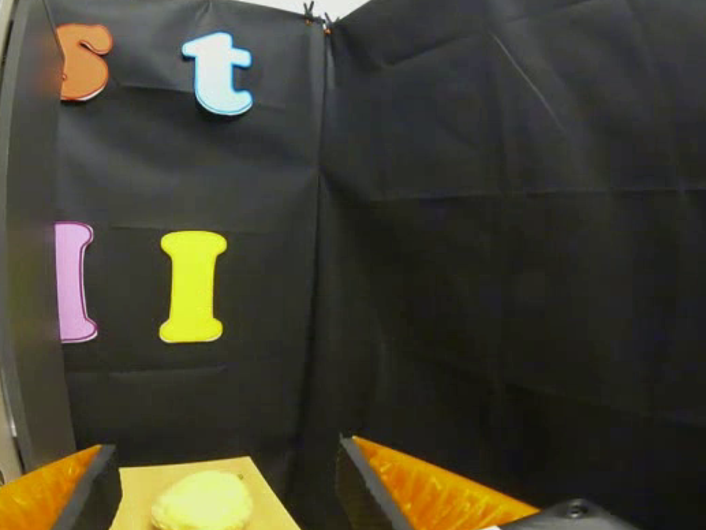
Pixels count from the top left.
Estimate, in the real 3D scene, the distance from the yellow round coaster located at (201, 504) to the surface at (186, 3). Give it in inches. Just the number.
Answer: 47.1
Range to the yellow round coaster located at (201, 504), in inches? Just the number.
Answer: 21.3
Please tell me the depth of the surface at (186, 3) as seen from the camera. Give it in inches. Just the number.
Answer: 33.2
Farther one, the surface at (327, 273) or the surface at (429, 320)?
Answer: surface at (327, 273)
